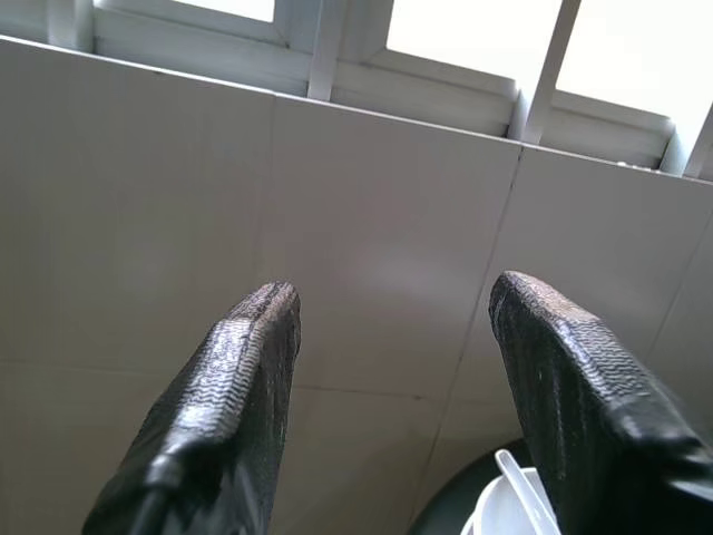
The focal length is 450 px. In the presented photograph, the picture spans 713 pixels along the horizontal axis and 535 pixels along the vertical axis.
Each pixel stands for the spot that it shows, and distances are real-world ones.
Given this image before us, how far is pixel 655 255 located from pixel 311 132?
33.0 cm

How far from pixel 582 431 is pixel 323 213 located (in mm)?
299

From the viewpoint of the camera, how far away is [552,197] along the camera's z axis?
0.375 m

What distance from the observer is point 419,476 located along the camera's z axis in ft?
1.521

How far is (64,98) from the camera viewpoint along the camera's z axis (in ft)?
0.982

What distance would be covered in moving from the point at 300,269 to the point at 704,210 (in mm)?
363

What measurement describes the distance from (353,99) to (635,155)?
30.3 cm

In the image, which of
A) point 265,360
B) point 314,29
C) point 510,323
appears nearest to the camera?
point 265,360

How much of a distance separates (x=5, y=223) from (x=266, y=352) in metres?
0.348

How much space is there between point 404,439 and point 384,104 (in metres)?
0.322

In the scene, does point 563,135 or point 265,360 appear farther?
point 563,135

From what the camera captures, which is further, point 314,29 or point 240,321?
point 314,29

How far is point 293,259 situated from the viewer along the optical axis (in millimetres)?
360

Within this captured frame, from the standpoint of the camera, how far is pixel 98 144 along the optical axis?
311 millimetres

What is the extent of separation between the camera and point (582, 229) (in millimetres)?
390

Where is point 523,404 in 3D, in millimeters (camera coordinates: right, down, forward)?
(32, 27, 86)

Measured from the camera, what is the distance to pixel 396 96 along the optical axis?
0.413m

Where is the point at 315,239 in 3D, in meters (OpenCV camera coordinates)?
(-0.033, -0.019, 0.357)

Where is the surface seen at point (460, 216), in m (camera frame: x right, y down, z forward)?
(0.084, -0.038, 0.368)

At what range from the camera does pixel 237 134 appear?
0.322 meters

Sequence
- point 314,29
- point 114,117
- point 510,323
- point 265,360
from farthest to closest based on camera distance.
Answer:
point 314,29 → point 114,117 → point 510,323 → point 265,360

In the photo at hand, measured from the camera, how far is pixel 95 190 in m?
0.321

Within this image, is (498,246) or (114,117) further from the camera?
(498,246)
